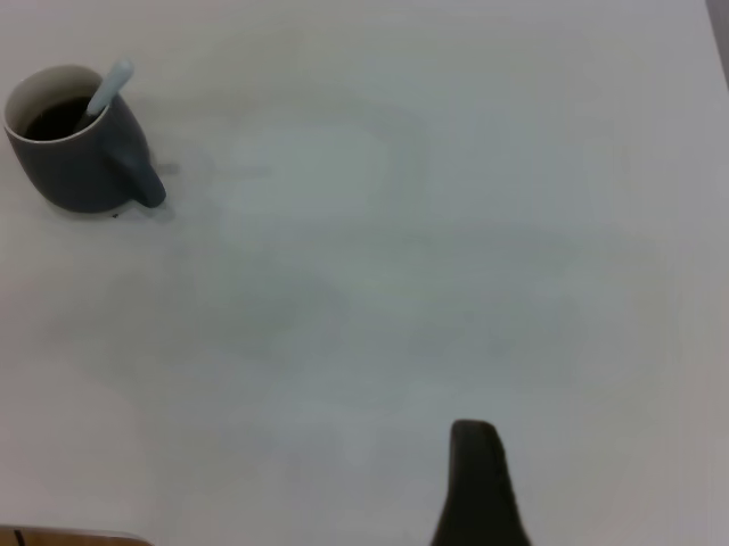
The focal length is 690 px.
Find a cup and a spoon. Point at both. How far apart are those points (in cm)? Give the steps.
Cup: pixel (92, 170), depth ≈ 53.8 cm
Spoon: pixel (115, 80), depth ≈ 51.0 cm
Gap in the image plane ≈ 6.7 cm
Depth gap = 53.8 − 51.0 = 2.8 cm
Straight-line distance = √(gap in the image plane² + depth gap²) = √(6.7² + 2.8²) = 7.3 cm
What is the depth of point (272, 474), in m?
0.470
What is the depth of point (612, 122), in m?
0.622
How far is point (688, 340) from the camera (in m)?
0.516
